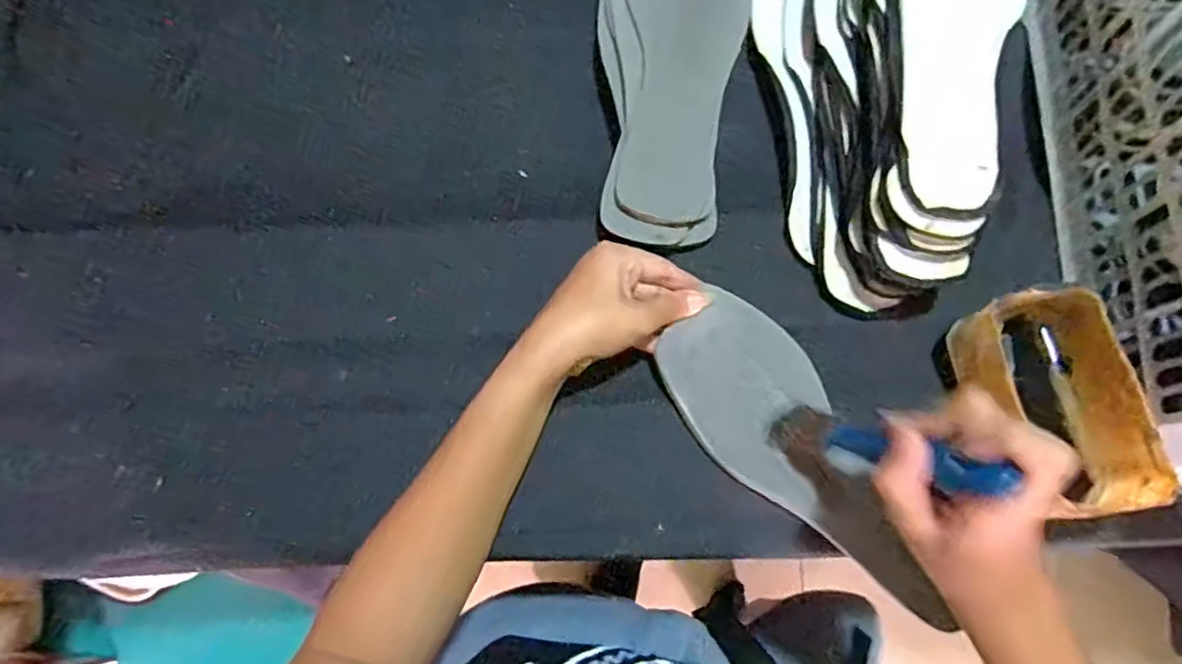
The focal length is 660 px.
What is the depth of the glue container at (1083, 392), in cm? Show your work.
Edges: (1009, 293), (1111, 515)
Actual span ≈ 14.2 cm
Apparent span = √((1111 − 1009)² + (515 − 293)²) = 244 px
Distance = focal length × actual span / apparent span = 660 × 14.2 / 244 = 38.4 cm
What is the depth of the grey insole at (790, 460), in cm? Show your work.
Edges: (709, 284), (942, 630)
Actual span ≈ 25.3 cm
Apparent span = √((942 − 709)² + (630 − 284)²) = 417 px
Distance = focal length × actual span / apparent span = 660 × 25.3 / 417 = 40.0 cm
